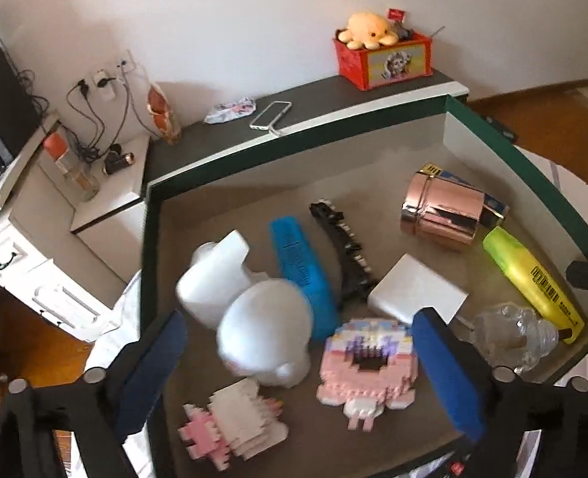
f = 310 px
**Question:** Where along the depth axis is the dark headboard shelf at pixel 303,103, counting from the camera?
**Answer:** 99.4 cm

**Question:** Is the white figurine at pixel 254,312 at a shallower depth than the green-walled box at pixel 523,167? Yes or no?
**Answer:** Yes

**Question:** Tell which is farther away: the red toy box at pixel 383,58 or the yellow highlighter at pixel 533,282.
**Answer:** The red toy box

